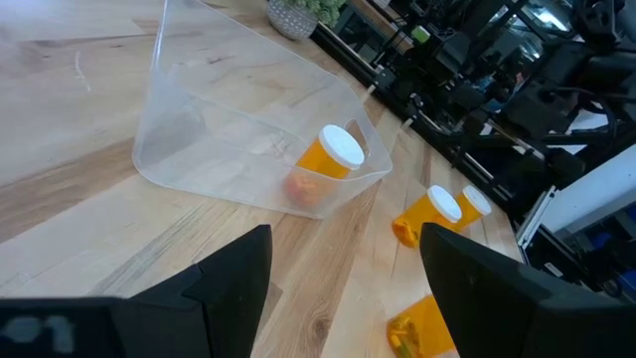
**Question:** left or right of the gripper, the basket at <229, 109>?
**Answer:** Left.

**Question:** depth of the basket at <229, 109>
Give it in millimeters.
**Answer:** 333mm.

